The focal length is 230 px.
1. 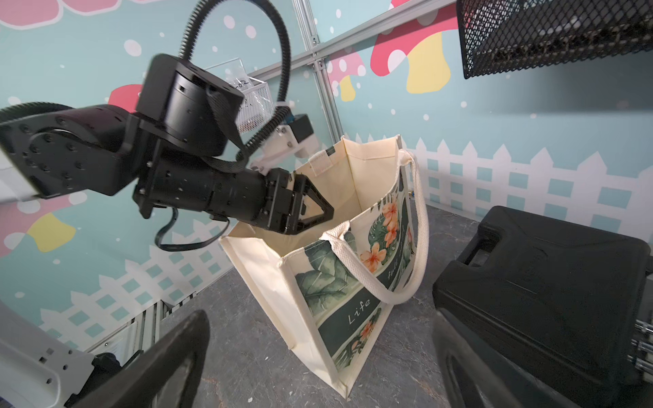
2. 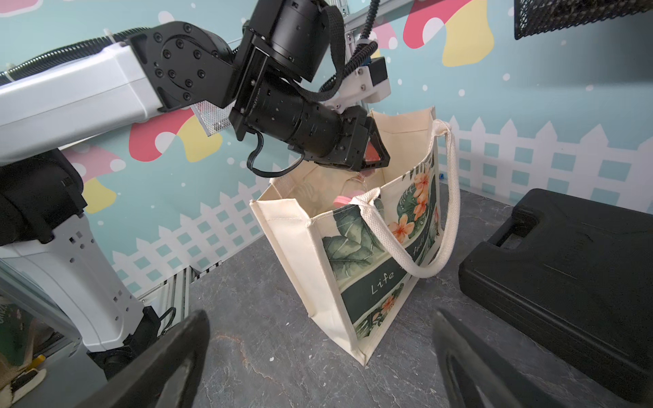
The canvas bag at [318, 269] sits 26 cm from the camera.
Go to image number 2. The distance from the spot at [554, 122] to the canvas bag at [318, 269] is 48 cm.
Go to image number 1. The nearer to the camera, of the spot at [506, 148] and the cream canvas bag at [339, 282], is the cream canvas bag at [339, 282].
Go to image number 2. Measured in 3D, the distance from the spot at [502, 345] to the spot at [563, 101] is 38 cm.
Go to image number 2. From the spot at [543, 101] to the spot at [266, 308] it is 64 cm.
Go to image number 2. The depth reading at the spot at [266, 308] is 49 cm.
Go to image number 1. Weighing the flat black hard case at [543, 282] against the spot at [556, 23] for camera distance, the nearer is the spot at [556, 23].
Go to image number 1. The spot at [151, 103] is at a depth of 19 cm.
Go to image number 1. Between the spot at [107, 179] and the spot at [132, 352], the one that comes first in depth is the spot at [107, 179].
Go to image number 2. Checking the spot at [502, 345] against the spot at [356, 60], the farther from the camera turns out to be the spot at [502, 345].
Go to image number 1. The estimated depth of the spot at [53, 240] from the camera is 51 cm.
